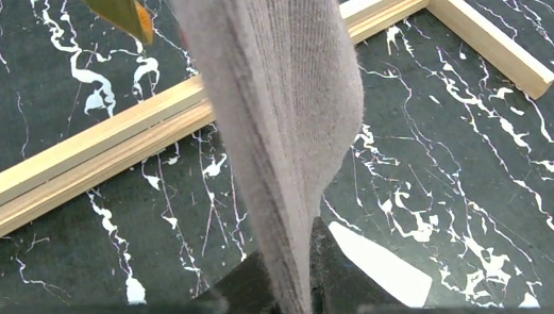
**Question:** how far away is point (x=524, y=81) from the camera in this shot
Round it.
**Answer:** 37cm.

**Question:** how far away is point (x=517, y=80) from the camera in this shot
Round it.
**Answer:** 37cm.

**Question:** how far away is point (x=272, y=165) from the camera in this shot
Round it.
**Answer:** 7cm.

**Question:** how far away is point (x=459, y=115) from the camera in this shot
Round it.
**Answer:** 36cm.

**Question:** how far away is point (x=486, y=145) from the camera in this shot
Round it.
**Answer:** 35cm.

**Question:** how far away is point (x=353, y=158) from the camera in this shot
Round it.
**Answer:** 34cm.

**Question:** need distance point (x=459, y=115) to point (x=272, y=165)
Round it.
**Answer:** 32cm.

**Question:** Taking depth into account, what's the distance between point (x=486, y=145) and point (x=517, y=80)? Round it.
**Answer:** 7cm.

